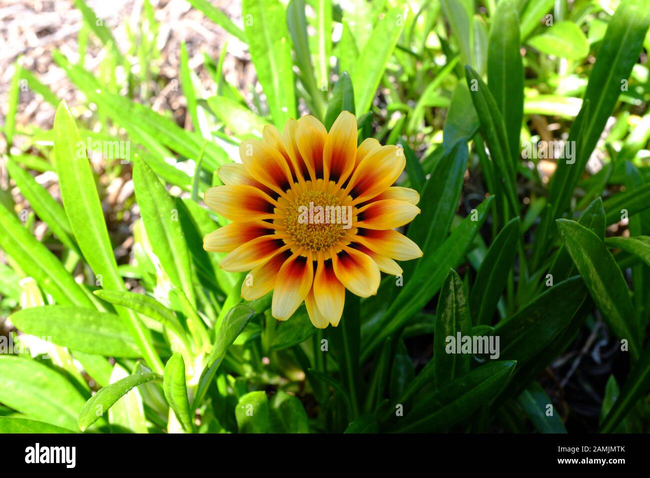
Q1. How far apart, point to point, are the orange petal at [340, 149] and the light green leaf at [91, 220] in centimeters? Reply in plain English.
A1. Straight line: 11.3 cm.

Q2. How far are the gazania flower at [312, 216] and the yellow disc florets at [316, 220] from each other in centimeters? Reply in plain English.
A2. approx 0.2 cm

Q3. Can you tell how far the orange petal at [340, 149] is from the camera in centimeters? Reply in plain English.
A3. Depth: 25.8 cm.

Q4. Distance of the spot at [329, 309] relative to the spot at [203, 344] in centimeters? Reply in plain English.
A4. approx 8.3 cm

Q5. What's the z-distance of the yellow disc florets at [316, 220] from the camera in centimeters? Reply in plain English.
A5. The yellow disc florets at [316, 220] sit about 26.4 cm away.

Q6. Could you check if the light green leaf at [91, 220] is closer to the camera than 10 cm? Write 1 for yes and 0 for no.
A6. 0

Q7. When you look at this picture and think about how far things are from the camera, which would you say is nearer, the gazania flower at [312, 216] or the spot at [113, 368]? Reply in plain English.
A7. It looks like the gazania flower at [312, 216] is nearer.

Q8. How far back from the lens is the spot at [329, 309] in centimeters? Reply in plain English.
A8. The camera is 24.6 cm from the spot at [329, 309].

